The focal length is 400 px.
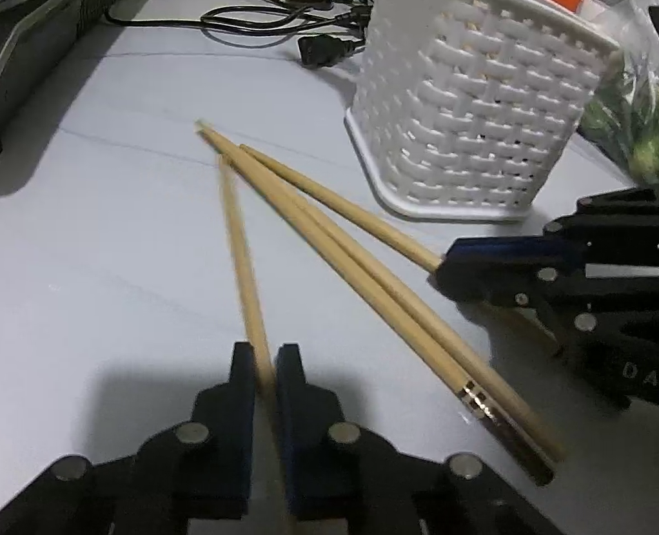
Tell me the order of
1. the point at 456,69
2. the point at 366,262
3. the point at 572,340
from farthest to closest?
the point at 366,262
the point at 456,69
the point at 572,340

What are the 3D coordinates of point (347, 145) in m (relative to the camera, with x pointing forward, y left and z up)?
(0.222, -0.012, 0.070)

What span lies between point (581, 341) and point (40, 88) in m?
0.35

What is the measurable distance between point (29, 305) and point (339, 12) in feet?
1.54

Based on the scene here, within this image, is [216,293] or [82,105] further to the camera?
[82,105]

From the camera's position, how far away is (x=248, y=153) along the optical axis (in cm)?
19.4

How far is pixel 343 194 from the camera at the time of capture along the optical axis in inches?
7.60

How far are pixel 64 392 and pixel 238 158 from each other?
0.14 metres

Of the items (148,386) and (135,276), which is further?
(135,276)

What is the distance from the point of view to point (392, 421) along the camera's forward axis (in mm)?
127

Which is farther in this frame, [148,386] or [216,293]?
[216,293]

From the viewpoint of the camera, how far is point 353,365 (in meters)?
0.14

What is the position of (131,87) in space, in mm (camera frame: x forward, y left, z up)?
(231, 135, 127)

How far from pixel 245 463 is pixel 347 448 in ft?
0.07

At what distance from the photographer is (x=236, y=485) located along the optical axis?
0.07 meters

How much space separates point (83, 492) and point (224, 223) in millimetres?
128

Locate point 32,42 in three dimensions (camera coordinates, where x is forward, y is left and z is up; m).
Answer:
(0.149, 0.161, 0.129)

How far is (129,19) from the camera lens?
0.33 metres

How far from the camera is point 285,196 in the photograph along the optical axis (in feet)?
0.58

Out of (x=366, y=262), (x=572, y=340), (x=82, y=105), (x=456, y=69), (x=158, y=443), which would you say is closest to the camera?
(x=158, y=443)

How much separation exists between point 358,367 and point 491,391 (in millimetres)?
53

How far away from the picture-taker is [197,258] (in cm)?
15.3

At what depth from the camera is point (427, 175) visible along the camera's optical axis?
0.559ft
